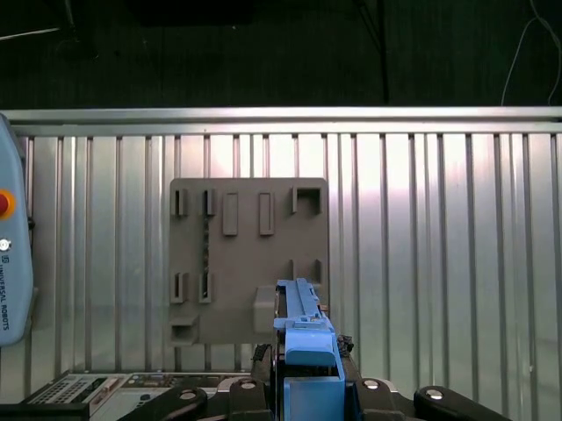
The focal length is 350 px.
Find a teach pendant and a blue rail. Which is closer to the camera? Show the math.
Teach pendant: pixel (13, 262), depth ≈ 41.7 cm
Blue rail: pixel (302, 329), depth ≈ 13.4 cm
Depths: 13.4 < 41.7
Answer: blue rail
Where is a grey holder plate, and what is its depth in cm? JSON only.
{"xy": [246, 255], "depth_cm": 45.1}
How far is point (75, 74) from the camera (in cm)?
128.0
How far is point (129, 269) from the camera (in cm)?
45.9
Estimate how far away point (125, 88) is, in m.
1.283
